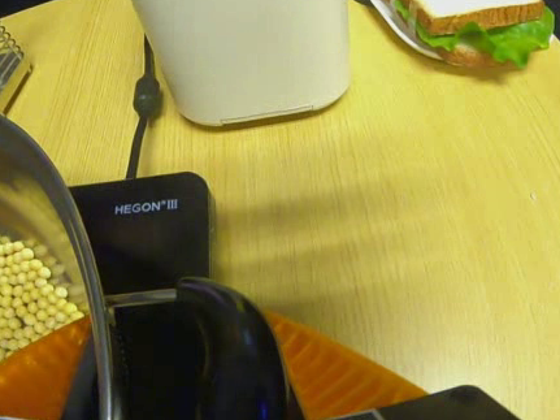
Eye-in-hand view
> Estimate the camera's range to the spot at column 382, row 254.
It's 231 mm away.
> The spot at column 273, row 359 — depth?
That's 111 mm.
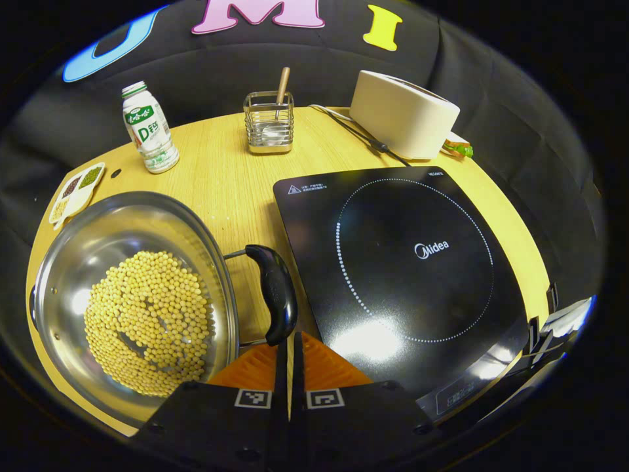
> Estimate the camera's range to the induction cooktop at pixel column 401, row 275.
It's 175 mm away.
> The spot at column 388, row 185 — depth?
That's 238 mm.
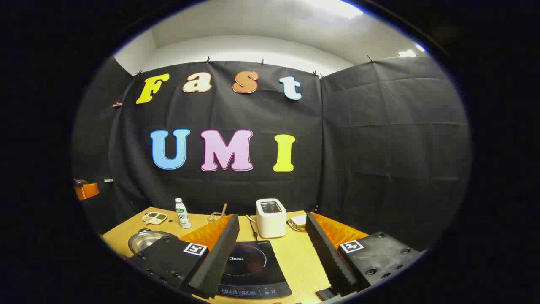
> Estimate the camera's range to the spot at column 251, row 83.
It's 1036 mm away.
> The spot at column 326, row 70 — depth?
That's 1348 mm.
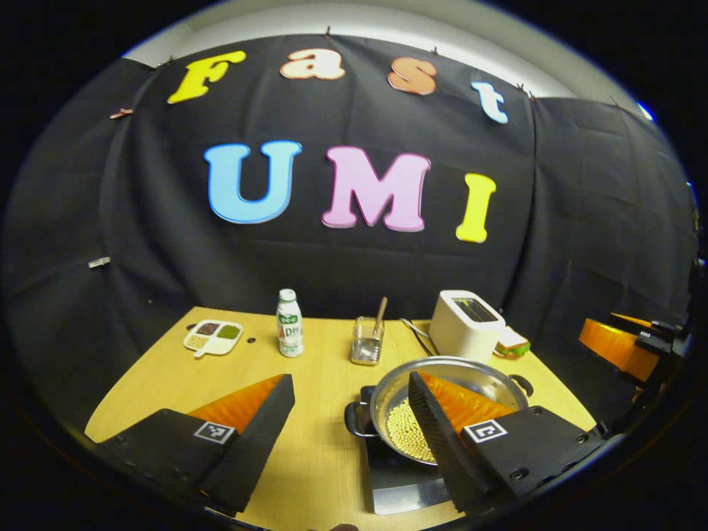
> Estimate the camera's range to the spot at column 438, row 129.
It's 790 mm away.
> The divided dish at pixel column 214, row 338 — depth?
That's 566 mm.
